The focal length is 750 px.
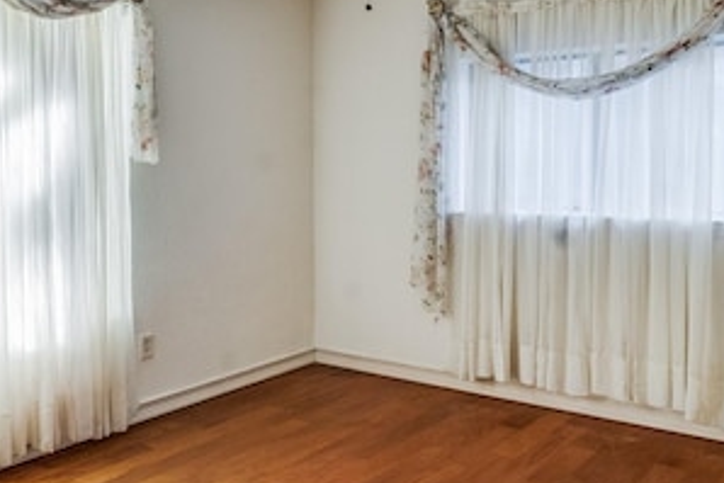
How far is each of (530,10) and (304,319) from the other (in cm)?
233

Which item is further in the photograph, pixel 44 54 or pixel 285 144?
pixel 285 144

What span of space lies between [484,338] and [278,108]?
1.82 metres

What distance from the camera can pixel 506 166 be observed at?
396 cm

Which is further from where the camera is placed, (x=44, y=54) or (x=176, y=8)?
(x=176, y=8)

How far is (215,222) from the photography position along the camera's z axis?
4.16 m

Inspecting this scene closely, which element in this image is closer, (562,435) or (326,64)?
(562,435)

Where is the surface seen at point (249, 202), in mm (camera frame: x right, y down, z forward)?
(-667, -237, 4362)

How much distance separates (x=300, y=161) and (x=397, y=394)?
5.07 feet

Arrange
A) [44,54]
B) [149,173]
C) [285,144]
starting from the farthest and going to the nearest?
1. [285,144]
2. [149,173]
3. [44,54]

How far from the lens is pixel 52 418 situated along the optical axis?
3.31m

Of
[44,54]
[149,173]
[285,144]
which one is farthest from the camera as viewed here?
[285,144]

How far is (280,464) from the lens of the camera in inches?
129

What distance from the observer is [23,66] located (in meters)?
3.11

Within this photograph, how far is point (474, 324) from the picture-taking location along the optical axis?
417 cm

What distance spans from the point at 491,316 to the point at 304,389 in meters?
1.14

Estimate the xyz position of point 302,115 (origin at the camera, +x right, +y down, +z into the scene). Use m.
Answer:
(-0.38, -0.81, 4.68)

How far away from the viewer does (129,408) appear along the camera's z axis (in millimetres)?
3703

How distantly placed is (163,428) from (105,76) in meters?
1.73

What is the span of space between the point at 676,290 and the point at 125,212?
8.63 ft

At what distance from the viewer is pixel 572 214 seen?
12.4 feet

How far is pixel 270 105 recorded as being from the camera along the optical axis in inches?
175

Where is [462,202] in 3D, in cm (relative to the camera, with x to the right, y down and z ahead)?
(55, -23, 415)
